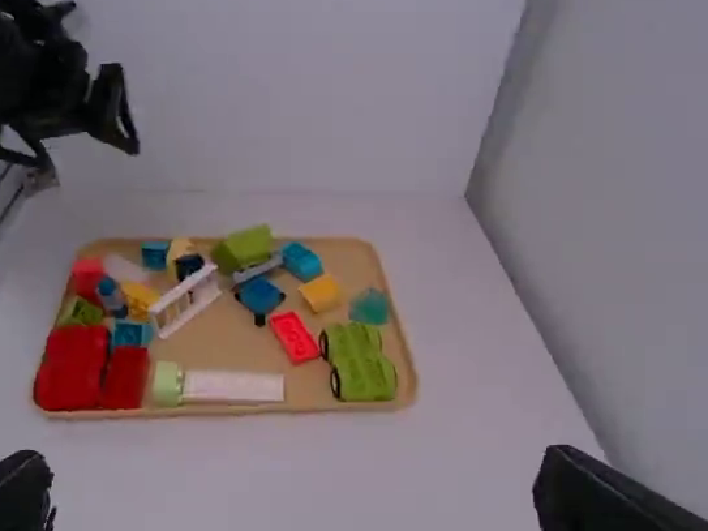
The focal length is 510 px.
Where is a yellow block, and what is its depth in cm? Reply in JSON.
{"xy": [321, 292], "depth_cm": 59.0}
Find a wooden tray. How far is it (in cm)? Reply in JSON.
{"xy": [219, 341], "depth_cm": 55.1}
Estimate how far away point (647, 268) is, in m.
0.47
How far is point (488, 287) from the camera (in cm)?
65.6
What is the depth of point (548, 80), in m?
0.63
